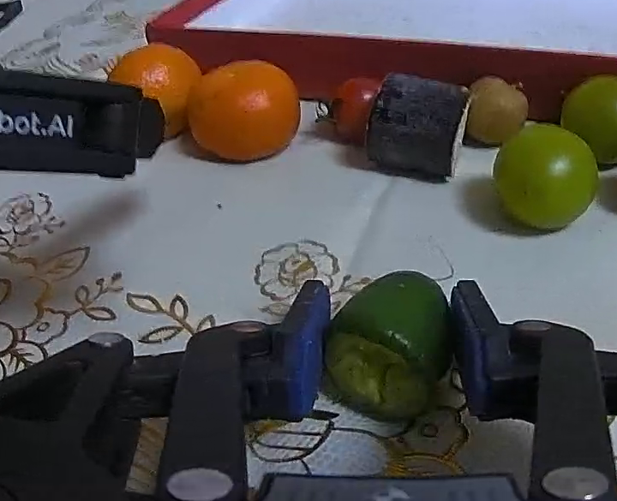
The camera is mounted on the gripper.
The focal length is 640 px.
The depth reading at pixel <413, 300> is 0.13 m.
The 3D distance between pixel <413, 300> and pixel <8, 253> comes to 0.16 m.
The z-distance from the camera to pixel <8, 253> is 0.22 m.
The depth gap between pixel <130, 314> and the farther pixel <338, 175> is 0.05 m.
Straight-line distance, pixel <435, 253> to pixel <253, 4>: 0.26 m.
